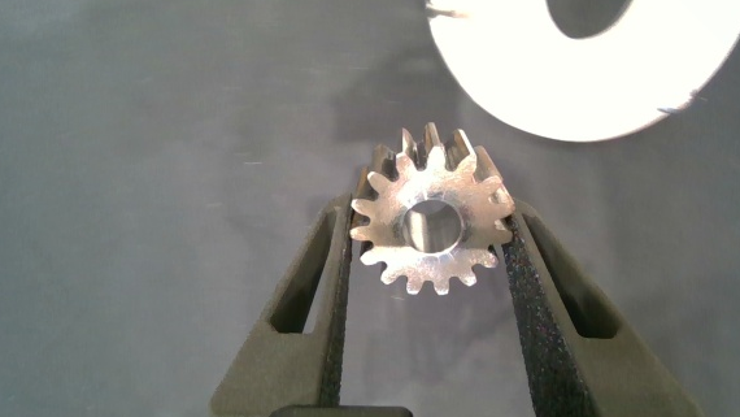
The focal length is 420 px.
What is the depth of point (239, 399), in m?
0.066
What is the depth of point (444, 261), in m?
0.109
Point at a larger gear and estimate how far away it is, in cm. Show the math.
Location: (426, 239)
Endpoints: (405, 276), (467, 140)
Span in the image = √((467 − 405)² + (276 − 140)²) = 149 px
Actual span ≈ 3.8 cm
Distance from the camera = focal length × actual span ÷ span in the image = 420 × 3.8 ÷ 149 = 10.7 cm
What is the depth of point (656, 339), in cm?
24.7
